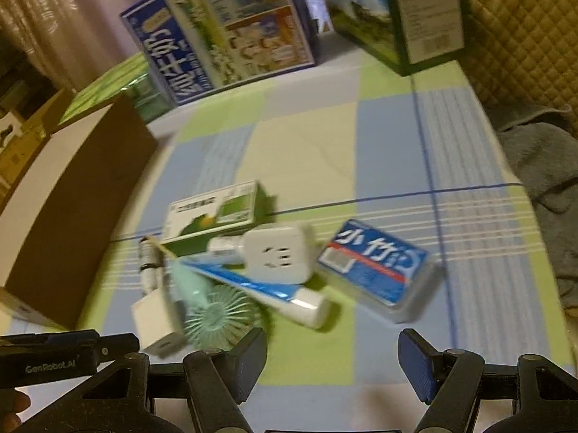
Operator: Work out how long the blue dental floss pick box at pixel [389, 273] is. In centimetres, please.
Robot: I make the blue dental floss pick box at pixel [389, 273] about 9.0 centimetres.
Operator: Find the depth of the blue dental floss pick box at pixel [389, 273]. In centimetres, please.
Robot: Maybe 25.2 centimetres.
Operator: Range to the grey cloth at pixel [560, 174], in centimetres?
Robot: 52.0 centimetres or so.
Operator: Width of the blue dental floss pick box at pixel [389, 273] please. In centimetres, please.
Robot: About 5.6 centimetres across.
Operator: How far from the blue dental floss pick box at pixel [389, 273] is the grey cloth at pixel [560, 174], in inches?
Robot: Straight line: 18.8 inches.
